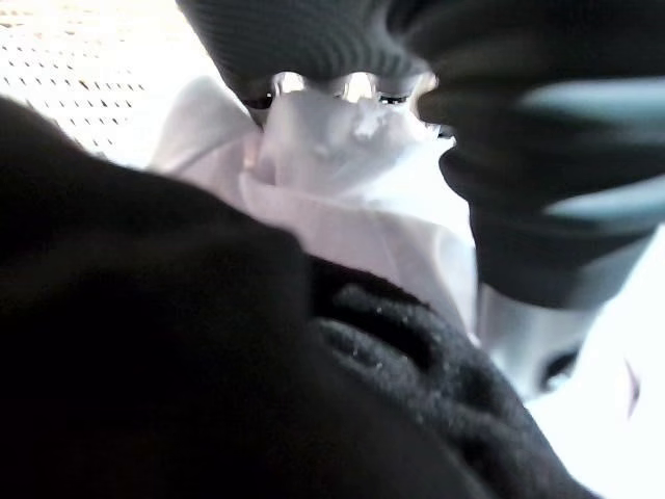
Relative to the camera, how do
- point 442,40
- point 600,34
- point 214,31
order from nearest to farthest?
1. point 600,34
2. point 442,40
3. point 214,31

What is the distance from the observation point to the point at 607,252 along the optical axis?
0.195ft

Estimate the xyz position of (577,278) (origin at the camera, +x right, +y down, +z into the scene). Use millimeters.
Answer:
(47, 2, 64)

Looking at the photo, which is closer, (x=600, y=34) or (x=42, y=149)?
(x=600, y=34)

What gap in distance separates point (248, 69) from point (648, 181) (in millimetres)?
115

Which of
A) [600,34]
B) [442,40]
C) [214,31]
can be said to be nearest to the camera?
[600,34]

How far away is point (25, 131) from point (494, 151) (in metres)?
0.11

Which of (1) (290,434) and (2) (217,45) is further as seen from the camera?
(2) (217,45)

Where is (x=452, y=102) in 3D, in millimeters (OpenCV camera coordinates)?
(22, -33, 65)

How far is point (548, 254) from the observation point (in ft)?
0.21

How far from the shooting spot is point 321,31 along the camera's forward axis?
92 millimetres

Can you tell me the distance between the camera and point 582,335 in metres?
0.08

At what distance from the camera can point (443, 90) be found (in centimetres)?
6.6

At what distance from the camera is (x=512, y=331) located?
7.8cm

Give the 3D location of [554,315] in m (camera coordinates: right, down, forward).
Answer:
(0.048, 0.011, 0.074)

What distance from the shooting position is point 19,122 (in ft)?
0.27

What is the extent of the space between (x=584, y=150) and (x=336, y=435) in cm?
6.0

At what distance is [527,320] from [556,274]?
1.4cm

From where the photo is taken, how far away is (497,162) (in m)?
0.06

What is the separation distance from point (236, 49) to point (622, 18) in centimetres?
9.6

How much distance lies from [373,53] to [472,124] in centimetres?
4.8

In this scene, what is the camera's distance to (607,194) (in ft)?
0.17
